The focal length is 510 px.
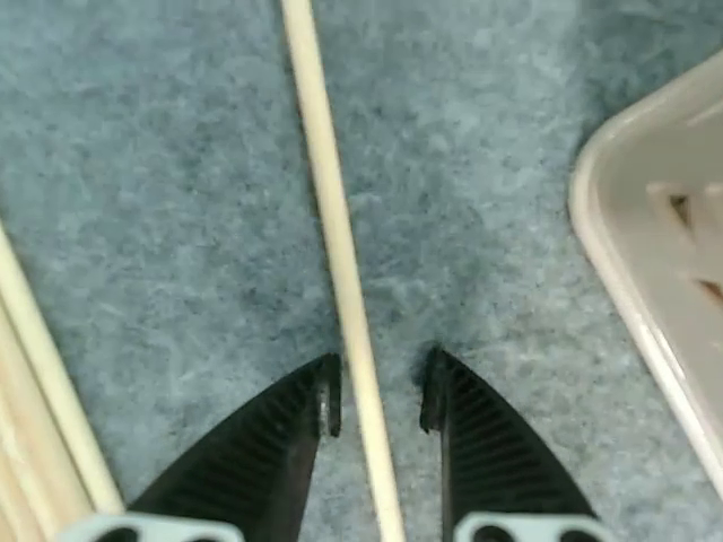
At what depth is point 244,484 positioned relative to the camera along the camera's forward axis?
84 millimetres

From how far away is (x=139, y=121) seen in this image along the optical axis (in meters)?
0.106

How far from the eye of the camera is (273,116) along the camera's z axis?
4.21 inches

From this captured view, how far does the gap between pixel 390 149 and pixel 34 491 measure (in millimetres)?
111

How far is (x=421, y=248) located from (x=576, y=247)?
0.116ft

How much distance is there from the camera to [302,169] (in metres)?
0.110

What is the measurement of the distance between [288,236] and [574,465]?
8.9cm

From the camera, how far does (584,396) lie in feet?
0.403

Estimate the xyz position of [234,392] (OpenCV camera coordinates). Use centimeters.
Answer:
(-3.3, 2.8, 11.8)

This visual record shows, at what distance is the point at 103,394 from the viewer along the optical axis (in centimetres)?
11.7

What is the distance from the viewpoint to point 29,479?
115 mm

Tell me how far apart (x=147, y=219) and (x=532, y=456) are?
9.0 centimetres

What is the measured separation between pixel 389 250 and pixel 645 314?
0.196ft

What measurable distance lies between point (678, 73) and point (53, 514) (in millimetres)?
171

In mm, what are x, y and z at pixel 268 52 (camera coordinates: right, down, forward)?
(-22, -45, 104)

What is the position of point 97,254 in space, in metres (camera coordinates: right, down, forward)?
(-0.060, -0.004, 0.111)

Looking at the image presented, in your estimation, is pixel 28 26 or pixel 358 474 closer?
pixel 28 26

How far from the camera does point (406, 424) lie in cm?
12.2

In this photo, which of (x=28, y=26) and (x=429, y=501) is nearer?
(x=28, y=26)

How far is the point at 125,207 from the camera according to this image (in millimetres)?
109
